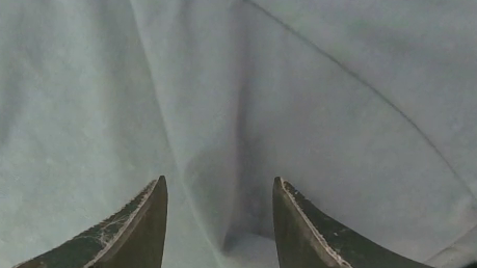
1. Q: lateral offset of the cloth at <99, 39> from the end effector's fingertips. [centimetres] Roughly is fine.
6 cm left.
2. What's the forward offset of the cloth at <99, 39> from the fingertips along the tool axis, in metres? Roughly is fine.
0.08 m.
